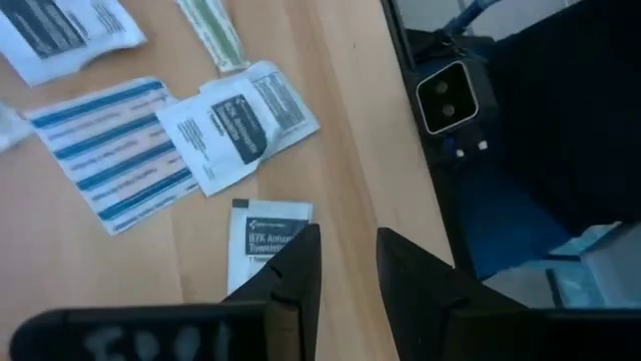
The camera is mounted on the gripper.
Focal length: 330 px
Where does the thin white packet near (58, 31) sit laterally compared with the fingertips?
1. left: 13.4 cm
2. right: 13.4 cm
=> 1
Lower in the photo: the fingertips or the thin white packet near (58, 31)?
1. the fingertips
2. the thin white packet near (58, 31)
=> 1
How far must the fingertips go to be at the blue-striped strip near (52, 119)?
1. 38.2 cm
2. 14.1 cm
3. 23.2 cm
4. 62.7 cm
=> 2
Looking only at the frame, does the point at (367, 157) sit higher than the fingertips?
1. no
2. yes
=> 2
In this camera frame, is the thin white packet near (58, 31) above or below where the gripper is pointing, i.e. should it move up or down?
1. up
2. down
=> 1
